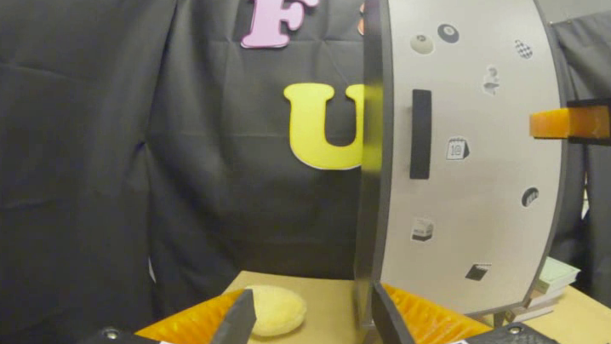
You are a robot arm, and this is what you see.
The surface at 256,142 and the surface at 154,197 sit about 0.43 m from each other.
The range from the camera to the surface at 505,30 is 0.35 m.
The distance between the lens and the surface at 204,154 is 0.85 m.
